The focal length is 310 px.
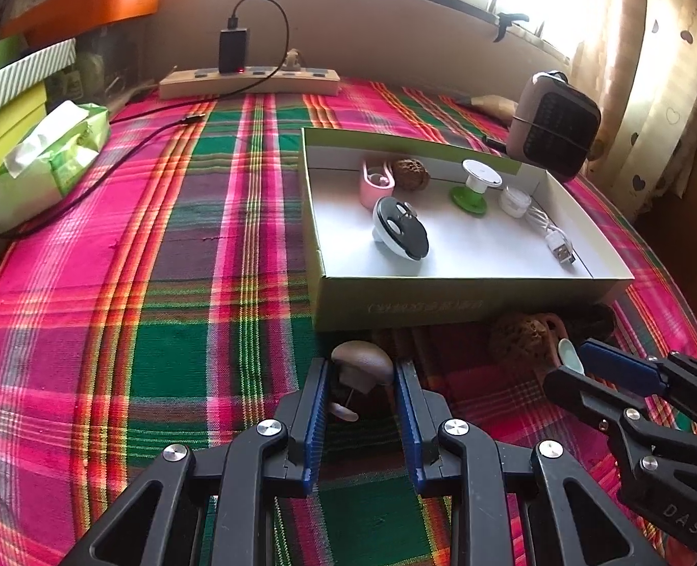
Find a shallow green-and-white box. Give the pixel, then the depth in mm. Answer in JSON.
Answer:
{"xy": [441, 298], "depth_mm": 132}

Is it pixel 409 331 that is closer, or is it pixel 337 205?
pixel 409 331

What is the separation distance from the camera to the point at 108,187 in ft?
0.603

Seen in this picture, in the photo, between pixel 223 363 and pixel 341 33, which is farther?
pixel 341 33

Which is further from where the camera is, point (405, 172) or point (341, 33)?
point (341, 33)

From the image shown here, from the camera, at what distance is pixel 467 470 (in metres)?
0.060

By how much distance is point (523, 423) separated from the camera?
12.4 cm

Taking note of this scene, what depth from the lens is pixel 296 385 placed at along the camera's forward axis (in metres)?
0.123

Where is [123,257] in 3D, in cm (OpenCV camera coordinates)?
(-13.0, -1.5, 14.7)

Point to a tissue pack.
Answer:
(49,159)

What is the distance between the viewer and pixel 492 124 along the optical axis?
1.522 feet

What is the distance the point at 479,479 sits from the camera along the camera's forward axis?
0.056m

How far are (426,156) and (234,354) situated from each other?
7.99 inches

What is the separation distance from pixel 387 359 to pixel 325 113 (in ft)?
0.992

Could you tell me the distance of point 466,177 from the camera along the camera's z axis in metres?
0.253

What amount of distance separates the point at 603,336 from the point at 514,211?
131 mm

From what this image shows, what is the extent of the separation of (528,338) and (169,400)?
0.160 metres

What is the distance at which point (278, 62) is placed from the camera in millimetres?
457

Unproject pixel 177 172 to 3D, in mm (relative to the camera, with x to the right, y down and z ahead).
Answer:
(-132, -85, 206)
